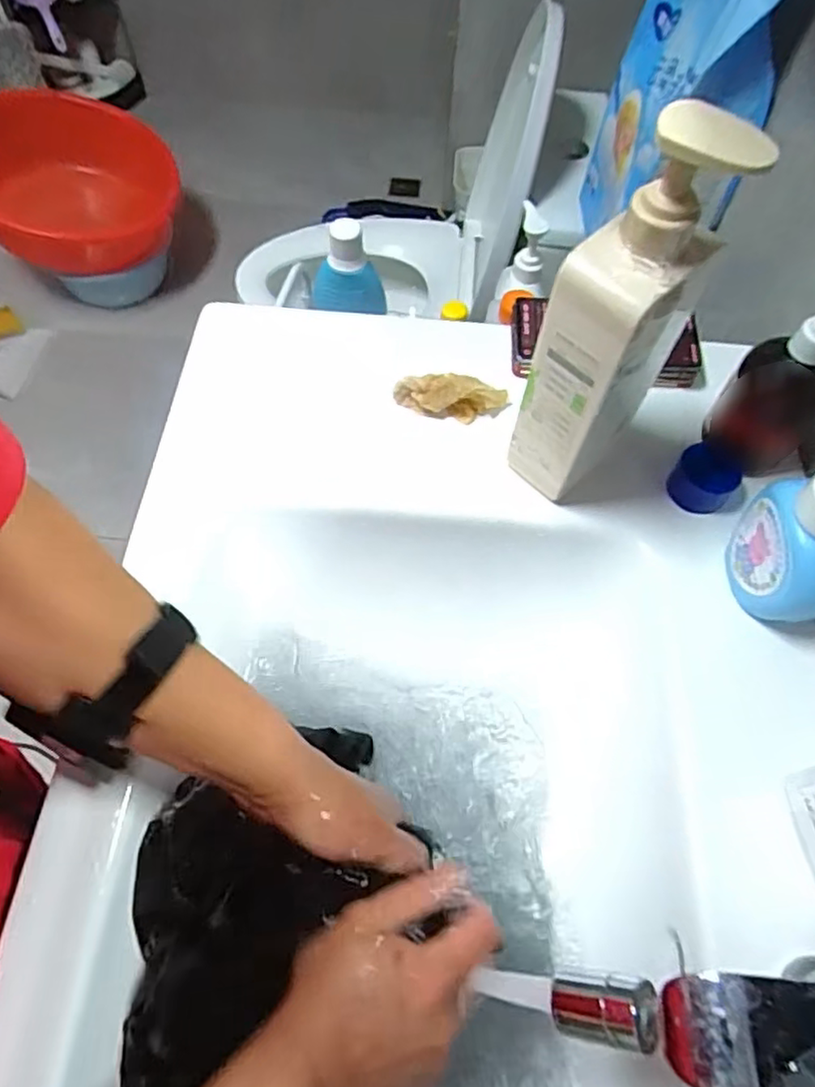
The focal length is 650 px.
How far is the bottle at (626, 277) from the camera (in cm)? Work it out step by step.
Edges: (727, 112), (525, 481)
Real span ≈ 25.9 cm
Apparent span = √((727 - 525)² + (481 - 112)²) = 421 px
Distance = focal length × real span / apparent span = 650 × 25.9 / 421 = 40.0 cm
